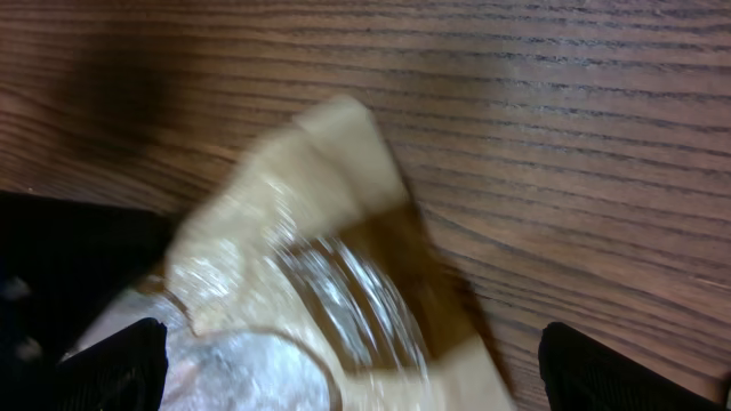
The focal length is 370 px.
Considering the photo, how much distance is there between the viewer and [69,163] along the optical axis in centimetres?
19.6

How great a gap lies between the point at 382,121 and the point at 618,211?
97mm

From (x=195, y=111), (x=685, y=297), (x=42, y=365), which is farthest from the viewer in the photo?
(x=195, y=111)

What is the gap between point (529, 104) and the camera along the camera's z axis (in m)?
0.138

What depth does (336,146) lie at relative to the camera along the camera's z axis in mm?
158

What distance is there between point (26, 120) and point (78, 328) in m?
0.141

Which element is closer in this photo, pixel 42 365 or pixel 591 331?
pixel 42 365

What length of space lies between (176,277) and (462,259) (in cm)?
13.8

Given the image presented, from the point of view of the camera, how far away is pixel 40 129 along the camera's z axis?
7.71 inches

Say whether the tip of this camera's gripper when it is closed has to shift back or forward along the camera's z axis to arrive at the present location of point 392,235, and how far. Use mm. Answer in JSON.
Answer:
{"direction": "forward", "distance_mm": 63}

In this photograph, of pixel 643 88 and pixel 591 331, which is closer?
pixel 643 88

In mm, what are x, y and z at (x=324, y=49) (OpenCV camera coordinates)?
(-15, -63, 152)

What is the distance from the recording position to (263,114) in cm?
16.4

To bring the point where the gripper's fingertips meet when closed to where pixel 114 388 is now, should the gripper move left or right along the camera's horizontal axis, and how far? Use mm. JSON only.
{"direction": "left", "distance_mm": 50}

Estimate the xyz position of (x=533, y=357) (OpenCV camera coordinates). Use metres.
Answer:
(0.074, 0.066, 0.158)

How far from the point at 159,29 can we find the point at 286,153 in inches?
3.27

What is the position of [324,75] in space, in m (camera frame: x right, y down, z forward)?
(-0.015, -0.053, 0.154)

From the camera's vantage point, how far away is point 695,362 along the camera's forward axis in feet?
0.468

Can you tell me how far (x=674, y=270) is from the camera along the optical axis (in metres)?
0.138

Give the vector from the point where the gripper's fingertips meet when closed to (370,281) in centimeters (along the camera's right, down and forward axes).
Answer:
(0.4, -0.1, 6.5)

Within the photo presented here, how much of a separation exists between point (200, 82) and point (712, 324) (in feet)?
0.757

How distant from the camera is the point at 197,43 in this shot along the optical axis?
165mm

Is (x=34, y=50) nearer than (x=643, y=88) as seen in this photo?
No

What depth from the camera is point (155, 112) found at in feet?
0.580

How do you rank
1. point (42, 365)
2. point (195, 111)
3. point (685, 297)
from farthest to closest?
1. point (195, 111)
2. point (685, 297)
3. point (42, 365)

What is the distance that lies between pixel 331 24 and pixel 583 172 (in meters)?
0.113

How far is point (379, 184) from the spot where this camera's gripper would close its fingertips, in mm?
76
